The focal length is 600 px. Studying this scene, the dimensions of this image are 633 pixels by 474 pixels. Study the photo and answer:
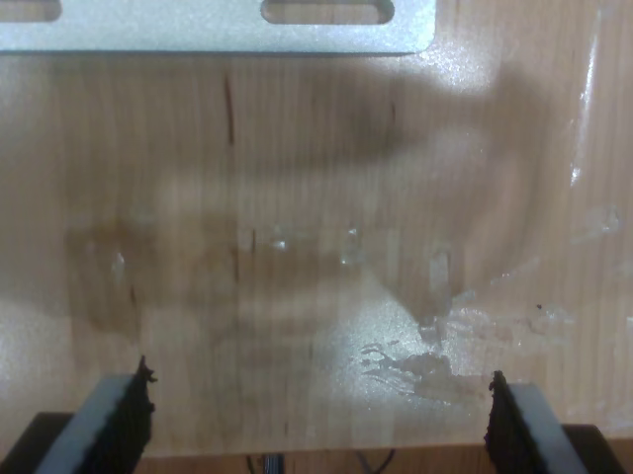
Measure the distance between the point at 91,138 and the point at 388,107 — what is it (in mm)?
81

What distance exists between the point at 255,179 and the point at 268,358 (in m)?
0.056

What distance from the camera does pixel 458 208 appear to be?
6.95 inches

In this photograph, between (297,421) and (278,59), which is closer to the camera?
(278,59)

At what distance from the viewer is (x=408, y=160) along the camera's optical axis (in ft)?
0.563

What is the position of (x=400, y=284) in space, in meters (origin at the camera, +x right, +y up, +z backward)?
(0.023, -0.015, -0.182)

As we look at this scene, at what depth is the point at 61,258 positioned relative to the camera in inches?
6.74

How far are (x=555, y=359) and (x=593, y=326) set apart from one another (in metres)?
0.016

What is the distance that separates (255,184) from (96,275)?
0.173 ft

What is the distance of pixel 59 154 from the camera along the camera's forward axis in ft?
0.536

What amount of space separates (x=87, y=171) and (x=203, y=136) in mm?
33

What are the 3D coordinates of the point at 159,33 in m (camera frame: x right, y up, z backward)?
(-0.041, 0.051, -0.153)

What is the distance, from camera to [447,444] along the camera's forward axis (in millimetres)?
199

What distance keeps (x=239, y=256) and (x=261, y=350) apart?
31 millimetres

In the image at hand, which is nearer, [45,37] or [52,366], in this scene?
[45,37]

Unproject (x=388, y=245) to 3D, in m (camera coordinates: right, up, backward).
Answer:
(0.019, -0.003, -0.178)

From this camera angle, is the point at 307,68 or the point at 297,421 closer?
the point at 307,68

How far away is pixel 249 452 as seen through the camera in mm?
193

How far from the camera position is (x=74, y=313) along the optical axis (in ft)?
0.577

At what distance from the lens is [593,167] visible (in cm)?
17.5

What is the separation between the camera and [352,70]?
0.537 feet
